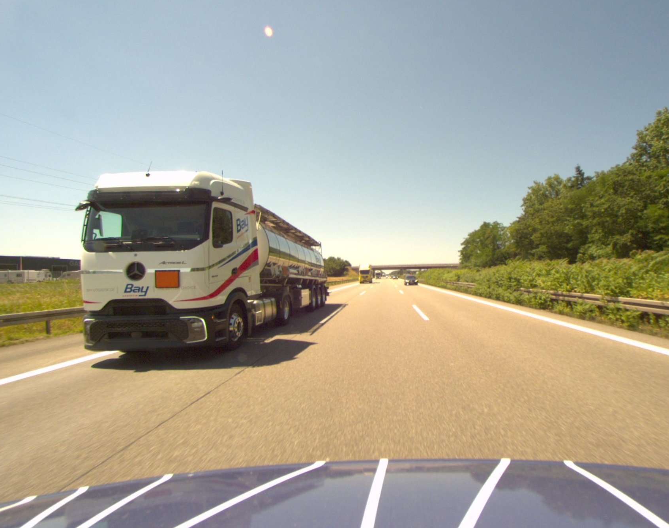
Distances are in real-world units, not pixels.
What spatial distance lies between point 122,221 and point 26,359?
3891 mm

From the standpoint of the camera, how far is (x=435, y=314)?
13656 millimetres

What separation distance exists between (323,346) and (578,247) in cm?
6167

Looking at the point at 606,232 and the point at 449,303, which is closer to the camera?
the point at 449,303

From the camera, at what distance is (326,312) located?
1641 centimetres

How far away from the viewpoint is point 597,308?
979 cm

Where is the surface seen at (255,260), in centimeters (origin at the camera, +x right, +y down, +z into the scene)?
(-188, -5, 933)

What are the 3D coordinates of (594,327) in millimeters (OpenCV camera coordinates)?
(7303, 1793, 9088)

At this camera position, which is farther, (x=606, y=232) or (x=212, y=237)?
(x=606, y=232)

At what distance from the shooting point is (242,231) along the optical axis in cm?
860

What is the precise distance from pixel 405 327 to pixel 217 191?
6.49 m

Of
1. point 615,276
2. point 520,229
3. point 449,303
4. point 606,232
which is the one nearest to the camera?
point 615,276

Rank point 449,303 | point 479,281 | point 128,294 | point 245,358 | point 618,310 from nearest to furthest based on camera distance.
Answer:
point 128,294, point 245,358, point 618,310, point 449,303, point 479,281

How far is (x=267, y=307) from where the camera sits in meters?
10.3

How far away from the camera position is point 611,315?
8690 millimetres

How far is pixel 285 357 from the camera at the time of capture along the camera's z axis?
299 inches

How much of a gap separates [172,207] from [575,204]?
207 ft

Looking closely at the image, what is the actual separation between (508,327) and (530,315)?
3.26 meters

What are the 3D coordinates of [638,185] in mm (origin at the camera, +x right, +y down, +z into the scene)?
(37350, -9724, 39724)

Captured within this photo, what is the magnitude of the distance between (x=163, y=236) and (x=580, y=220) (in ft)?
203

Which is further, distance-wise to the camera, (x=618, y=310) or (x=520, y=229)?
(x=520, y=229)

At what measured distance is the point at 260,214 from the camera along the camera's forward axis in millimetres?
10887

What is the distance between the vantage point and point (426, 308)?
16508 mm
